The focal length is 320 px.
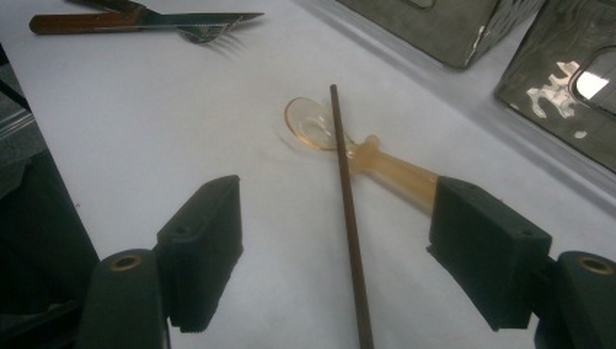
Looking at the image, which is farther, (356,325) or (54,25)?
(54,25)

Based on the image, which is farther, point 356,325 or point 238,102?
point 238,102

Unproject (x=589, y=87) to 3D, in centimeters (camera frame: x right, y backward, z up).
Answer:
(14.1, -15.7, 4.3)

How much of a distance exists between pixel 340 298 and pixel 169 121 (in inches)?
6.34

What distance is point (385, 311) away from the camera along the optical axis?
0.150m

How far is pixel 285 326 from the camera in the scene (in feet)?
0.494

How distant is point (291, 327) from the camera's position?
150 mm

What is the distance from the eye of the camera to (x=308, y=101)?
21.7cm

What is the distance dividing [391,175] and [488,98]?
0.307 feet

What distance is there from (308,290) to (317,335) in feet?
0.068

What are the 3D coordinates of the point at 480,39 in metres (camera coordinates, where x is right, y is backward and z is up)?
(0.109, -0.198, 0.085)

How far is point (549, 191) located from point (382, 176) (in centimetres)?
9.1

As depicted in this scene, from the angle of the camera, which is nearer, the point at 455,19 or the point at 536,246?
the point at 536,246

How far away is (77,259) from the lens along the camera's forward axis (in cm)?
24.2

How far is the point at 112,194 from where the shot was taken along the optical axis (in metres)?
0.192

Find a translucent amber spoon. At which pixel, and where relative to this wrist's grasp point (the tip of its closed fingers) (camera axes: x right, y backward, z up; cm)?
(349,150), offset (1.7, -8.1, 2.1)

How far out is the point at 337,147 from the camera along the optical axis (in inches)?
7.63

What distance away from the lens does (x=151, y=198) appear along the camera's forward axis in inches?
7.44
